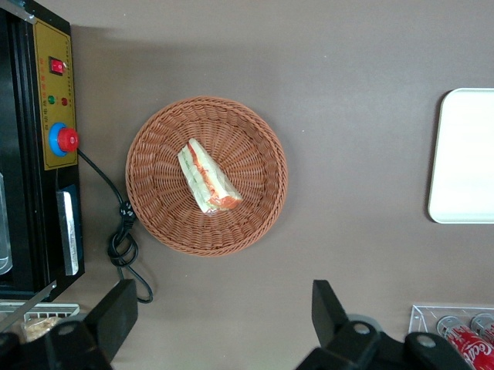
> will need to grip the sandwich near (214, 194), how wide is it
That'd be about 6.1 centimetres.
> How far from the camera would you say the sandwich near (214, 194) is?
I'd estimate 47.3 centimetres.
